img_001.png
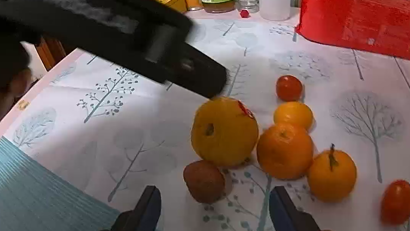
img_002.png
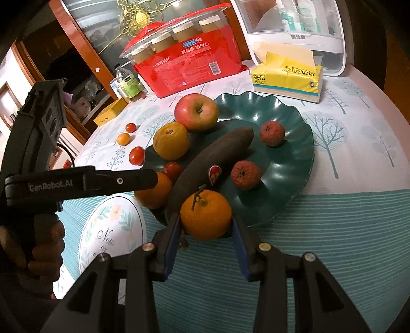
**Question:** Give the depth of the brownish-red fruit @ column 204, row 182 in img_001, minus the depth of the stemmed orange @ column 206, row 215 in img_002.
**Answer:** 56 mm

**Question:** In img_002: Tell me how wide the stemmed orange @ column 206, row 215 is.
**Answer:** approx. 38 mm

